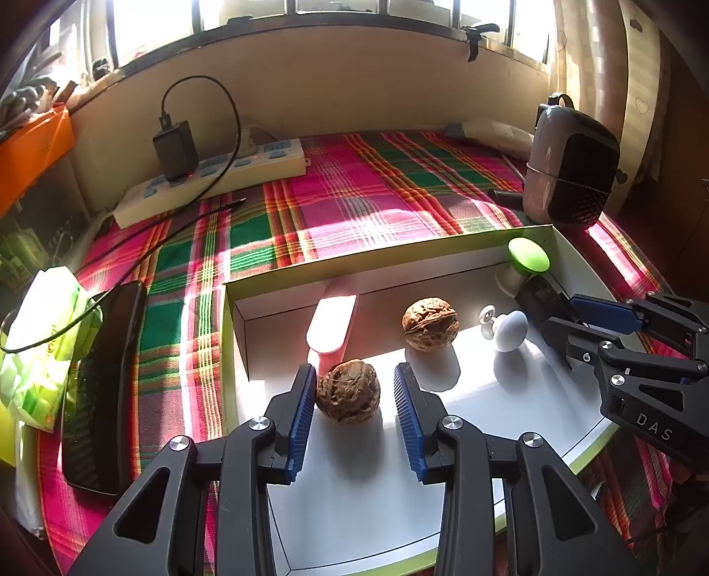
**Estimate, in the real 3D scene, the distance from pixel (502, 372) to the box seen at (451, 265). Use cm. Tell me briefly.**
It's about 7.7 centimetres.

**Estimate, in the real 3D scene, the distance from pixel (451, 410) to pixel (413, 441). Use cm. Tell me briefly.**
It's about 5.6 centimetres.

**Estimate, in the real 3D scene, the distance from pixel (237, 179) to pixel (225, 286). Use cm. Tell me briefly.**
It's about 19.1 centimetres.

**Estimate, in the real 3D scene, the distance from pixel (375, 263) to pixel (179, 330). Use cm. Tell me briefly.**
It's about 13.5 centimetres.

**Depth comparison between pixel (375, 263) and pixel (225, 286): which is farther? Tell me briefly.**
Pixel (375, 263) is further away.

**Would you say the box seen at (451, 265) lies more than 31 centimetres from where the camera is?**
No

